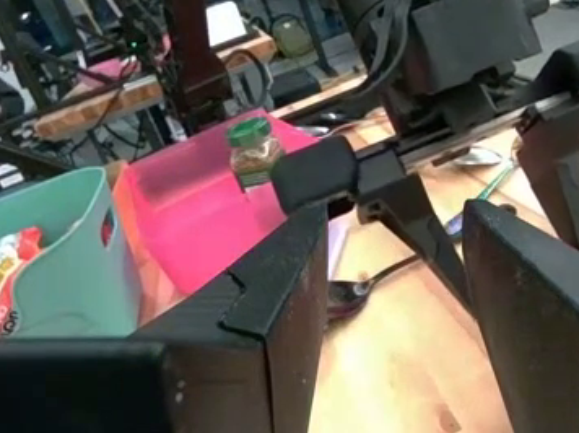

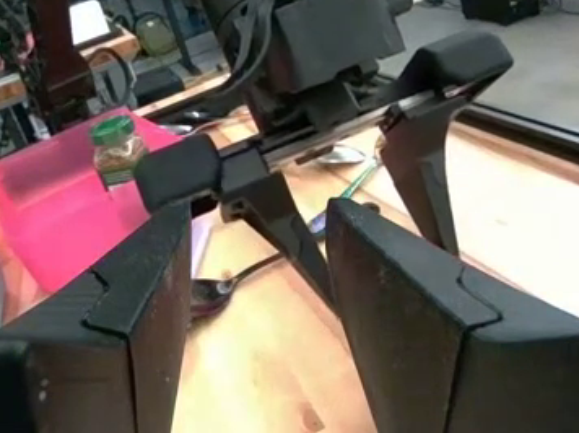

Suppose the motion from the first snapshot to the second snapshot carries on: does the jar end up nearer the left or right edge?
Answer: Left.
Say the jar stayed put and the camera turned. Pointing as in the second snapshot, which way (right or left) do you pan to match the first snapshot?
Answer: Left.
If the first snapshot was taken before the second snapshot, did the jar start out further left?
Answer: No.
